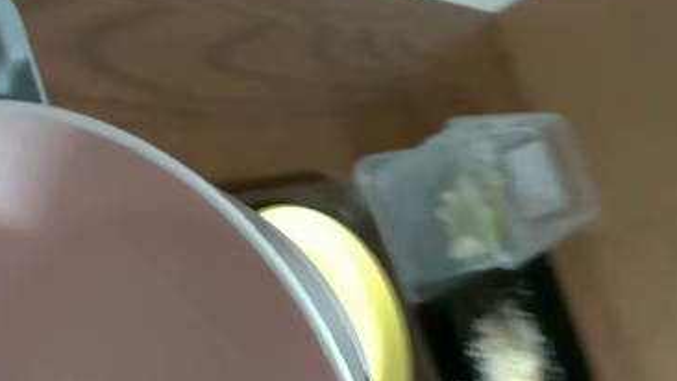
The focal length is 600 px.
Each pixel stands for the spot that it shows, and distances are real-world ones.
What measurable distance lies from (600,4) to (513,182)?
351 mm

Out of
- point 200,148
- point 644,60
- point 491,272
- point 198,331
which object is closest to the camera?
point 198,331

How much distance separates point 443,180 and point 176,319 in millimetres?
519

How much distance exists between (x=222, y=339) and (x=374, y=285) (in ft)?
1.181

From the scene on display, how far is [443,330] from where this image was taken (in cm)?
50.8

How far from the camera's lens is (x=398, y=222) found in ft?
1.821

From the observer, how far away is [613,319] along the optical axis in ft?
3.074

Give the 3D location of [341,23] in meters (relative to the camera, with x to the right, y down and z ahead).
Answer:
(0.004, -0.173, 0.632)

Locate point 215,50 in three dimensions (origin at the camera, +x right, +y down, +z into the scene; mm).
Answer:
(-94, -107, 473)

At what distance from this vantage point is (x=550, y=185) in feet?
2.412

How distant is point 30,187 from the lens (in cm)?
12.1

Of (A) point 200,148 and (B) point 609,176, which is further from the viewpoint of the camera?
(B) point 609,176

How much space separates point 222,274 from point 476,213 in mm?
499

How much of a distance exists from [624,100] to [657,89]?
49 millimetres

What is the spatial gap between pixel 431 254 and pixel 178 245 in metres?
0.475

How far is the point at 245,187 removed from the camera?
440 mm

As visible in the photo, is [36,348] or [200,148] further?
[200,148]

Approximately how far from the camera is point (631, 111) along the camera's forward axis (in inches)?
35.61

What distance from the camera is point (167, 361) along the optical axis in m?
0.121

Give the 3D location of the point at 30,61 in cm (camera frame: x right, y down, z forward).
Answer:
(-11.7, -4.9, 23.6)

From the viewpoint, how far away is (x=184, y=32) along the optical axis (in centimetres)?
45.5

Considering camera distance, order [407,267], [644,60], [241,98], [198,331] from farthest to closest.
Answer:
[644,60]
[407,267]
[241,98]
[198,331]
